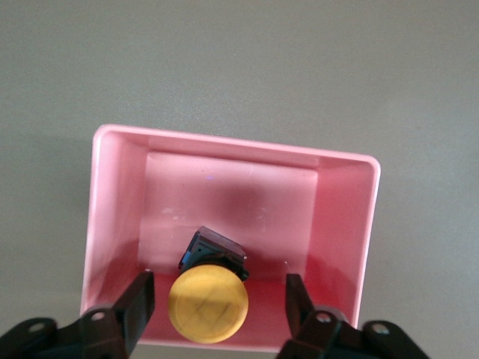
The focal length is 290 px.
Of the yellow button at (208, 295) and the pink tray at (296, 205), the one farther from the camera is the pink tray.
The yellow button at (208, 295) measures 0.04 m across.
